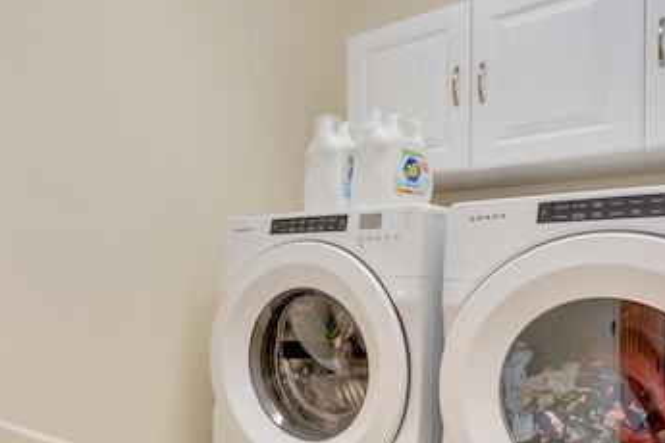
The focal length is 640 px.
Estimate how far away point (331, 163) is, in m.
1.739
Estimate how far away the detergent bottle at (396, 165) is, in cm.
165.6
